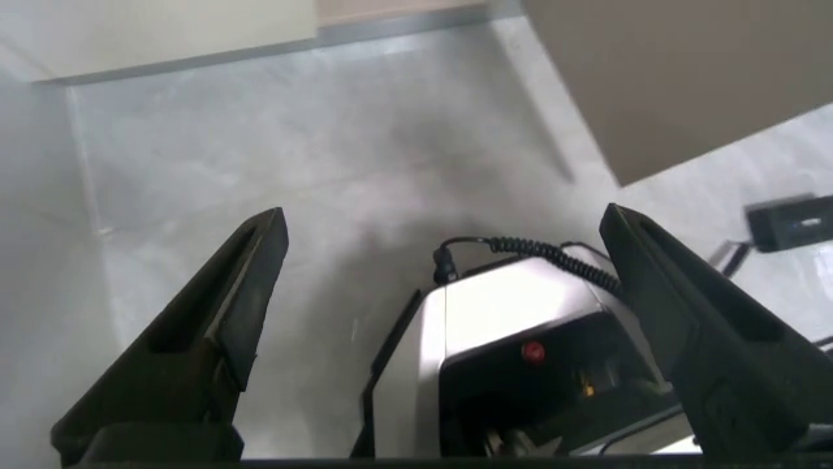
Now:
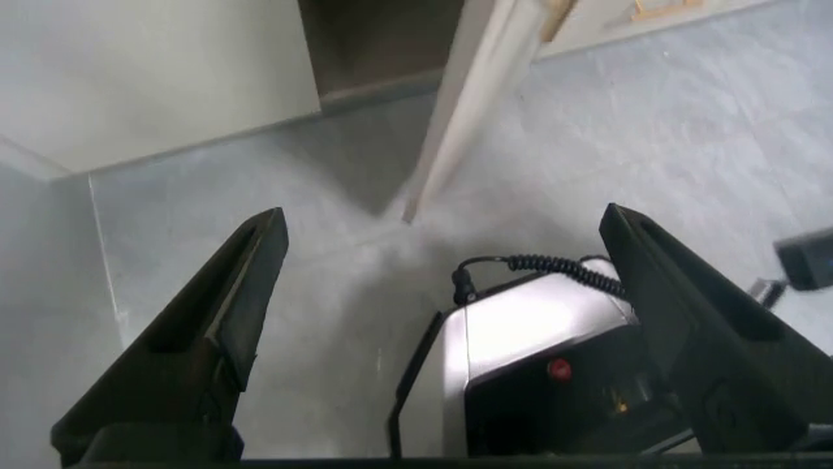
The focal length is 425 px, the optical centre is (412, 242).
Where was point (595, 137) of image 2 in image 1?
hidden
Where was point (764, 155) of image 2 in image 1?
hidden
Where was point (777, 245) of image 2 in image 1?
[747, 209]
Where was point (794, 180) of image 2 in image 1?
[768, 149]
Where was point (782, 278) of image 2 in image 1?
[748, 240]
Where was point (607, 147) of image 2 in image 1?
hidden
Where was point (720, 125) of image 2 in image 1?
hidden
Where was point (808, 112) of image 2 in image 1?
hidden
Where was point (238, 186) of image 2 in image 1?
[228, 112]
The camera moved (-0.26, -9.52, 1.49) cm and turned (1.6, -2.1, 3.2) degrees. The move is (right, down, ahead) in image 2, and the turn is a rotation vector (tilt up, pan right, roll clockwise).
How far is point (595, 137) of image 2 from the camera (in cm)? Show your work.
In image 1: hidden, so can't triangulate
Depth ≈ 87.1 cm
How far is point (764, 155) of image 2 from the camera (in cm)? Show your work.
In image 1: hidden, so can't triangulate
Depth ≈ 90.8 cm
